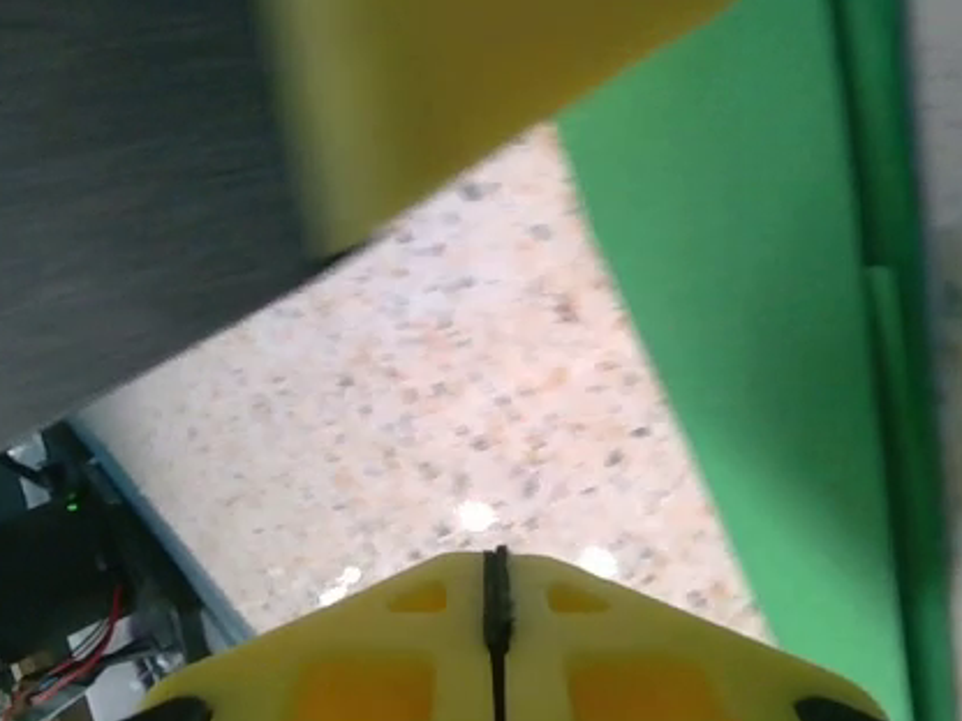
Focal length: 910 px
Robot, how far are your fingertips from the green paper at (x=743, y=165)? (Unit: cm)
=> 5.2
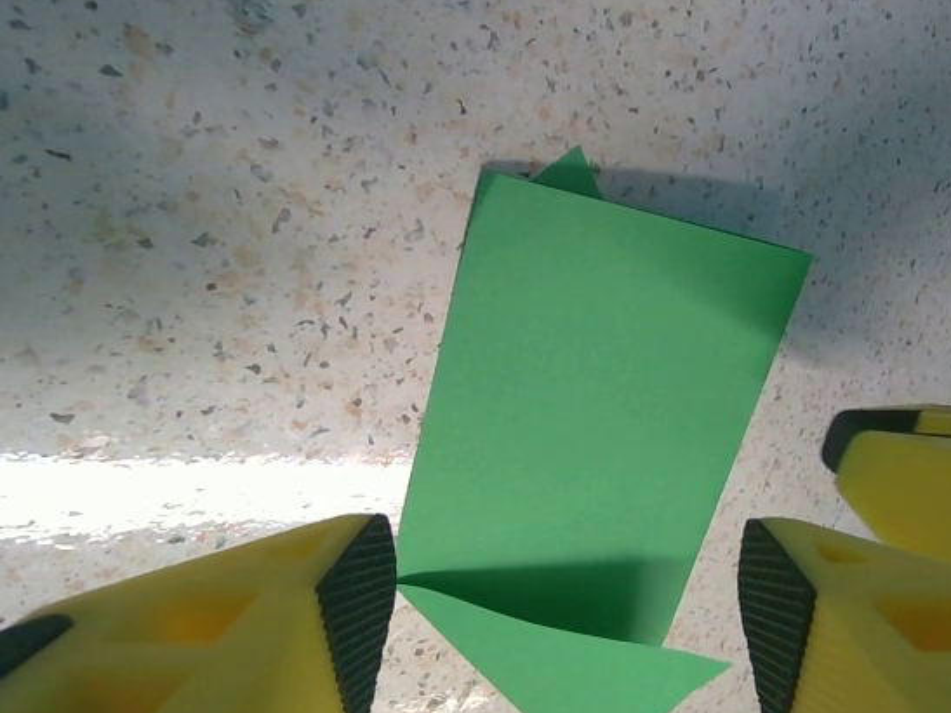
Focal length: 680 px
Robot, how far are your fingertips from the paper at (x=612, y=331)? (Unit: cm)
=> 8.4
